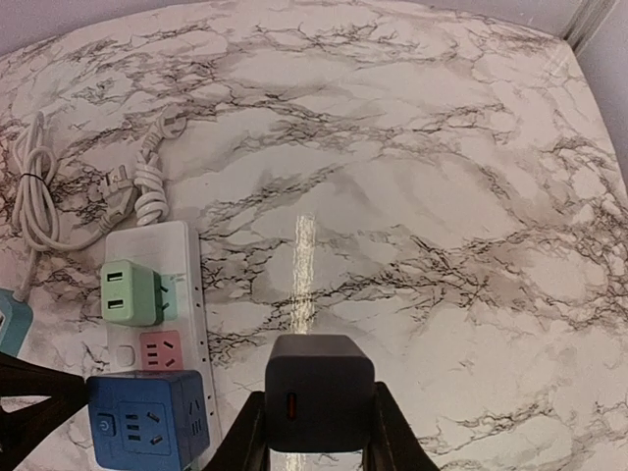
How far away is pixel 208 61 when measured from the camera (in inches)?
13.59

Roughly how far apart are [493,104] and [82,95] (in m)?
0.493

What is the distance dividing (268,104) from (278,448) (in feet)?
1.009

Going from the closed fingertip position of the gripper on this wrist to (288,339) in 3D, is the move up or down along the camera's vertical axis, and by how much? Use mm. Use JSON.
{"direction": "up", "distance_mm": 19}

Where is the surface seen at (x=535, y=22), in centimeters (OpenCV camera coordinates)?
(35.3, -32.5, 36.8)

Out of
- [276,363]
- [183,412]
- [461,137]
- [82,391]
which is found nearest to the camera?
[276,363]

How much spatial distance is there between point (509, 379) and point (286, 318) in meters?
0.199

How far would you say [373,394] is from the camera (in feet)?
0.274

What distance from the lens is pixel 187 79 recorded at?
33.7 cm

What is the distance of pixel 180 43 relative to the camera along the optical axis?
359 millimetres

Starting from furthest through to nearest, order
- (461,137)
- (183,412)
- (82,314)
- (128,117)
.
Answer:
(128,117) → (461,137) → (82,314) → (183,412)

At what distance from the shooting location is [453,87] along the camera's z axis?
324mm

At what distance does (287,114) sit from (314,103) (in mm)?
29

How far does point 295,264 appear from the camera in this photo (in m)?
0.271

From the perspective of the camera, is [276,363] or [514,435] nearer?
[276,363]

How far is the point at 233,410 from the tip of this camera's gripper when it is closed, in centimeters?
17.7

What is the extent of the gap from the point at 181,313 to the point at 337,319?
0.388ft

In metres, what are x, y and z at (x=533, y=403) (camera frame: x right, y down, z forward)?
(0.200, 0.150, 0.225)

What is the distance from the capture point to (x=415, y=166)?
0.295m

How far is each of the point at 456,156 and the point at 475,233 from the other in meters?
0.077

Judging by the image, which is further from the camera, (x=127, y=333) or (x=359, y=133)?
(x=359, y=133)

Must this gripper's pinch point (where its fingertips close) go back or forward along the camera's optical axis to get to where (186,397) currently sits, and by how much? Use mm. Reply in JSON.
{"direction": "forward", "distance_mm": 86}

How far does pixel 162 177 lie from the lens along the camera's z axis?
0.984 feet

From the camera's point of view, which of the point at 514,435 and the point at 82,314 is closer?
the point at 514,435

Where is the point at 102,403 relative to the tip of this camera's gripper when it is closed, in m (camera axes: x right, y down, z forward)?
(-0.120, 0.048, 0.062)

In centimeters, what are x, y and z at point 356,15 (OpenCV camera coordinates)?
(6.4, -27.4, 36.3)

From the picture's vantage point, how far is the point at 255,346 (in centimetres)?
25.2
